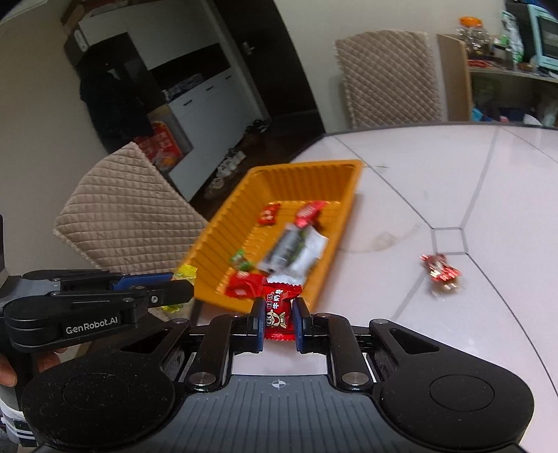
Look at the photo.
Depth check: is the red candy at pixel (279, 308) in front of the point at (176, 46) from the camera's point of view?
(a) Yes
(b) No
(a)
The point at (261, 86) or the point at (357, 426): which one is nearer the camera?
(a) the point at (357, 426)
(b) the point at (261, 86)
(a)
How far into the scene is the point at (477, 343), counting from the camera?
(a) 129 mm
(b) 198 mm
(b)
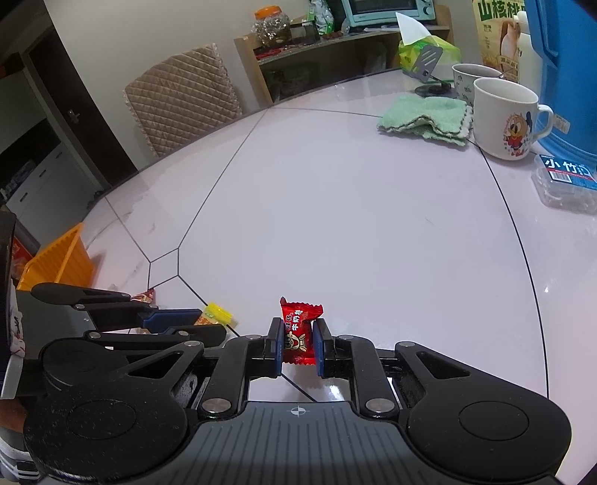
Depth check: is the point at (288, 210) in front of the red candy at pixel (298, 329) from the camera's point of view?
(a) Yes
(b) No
(b)
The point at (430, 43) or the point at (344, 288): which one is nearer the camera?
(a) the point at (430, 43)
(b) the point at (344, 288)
(b)
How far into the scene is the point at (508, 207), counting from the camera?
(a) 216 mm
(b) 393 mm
(a)
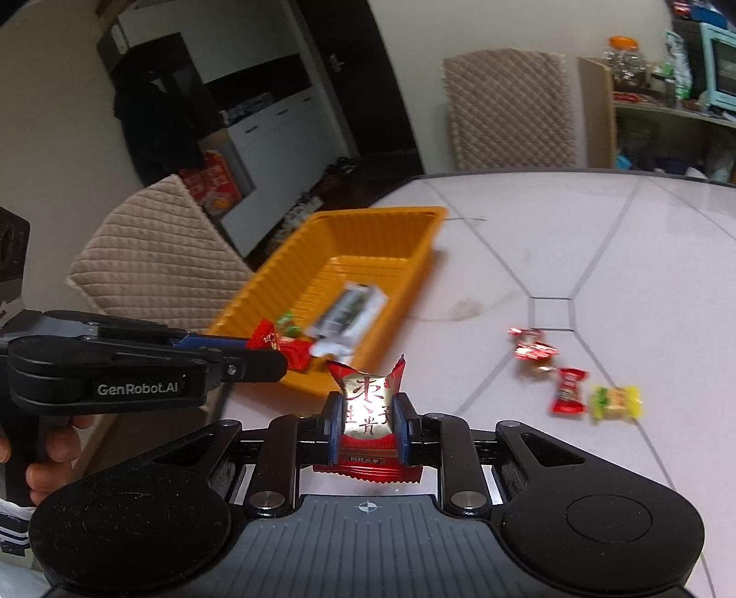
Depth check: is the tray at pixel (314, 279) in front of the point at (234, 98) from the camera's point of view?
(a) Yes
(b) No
(a)
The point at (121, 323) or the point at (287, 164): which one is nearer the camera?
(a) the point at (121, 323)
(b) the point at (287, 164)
(a)
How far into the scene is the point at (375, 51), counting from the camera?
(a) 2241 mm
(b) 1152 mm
(a)
